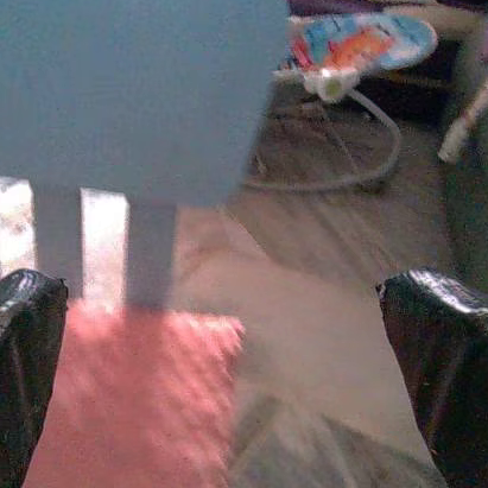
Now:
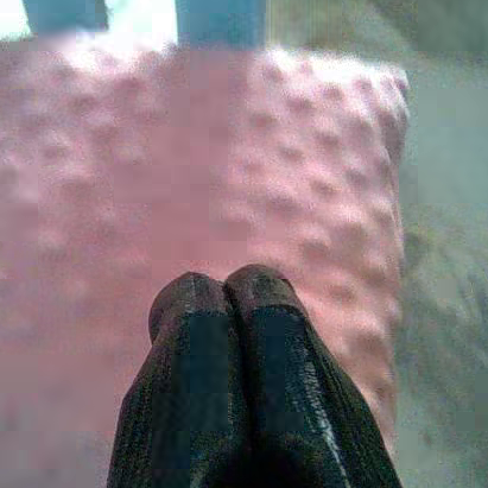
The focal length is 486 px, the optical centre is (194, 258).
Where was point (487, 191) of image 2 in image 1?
[317, 364]
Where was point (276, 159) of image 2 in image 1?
[173, 378]
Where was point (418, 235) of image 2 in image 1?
[273, 395]
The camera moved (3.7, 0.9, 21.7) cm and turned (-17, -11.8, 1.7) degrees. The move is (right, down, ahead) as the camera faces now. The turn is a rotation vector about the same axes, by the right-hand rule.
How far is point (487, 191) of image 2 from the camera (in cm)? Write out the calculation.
In image 1: (317, 364)
Lens distortion: small
Without the rotation = (317, 364) rotated by (17, 11.8, -1.7) degrees = (429, 215)
Shift in x = 429 − 487 = -58 px
Pixels from centre = 429 − 194 = 235 px
Depth = (focal length × move right − pixels from centre × move ahead) / shift = (486 × 3.7 − 235 × 21.7) / (-58) = (1798.2 − 5099.5) / (-58) = -3301.3 / (-58) = 56.9 cm
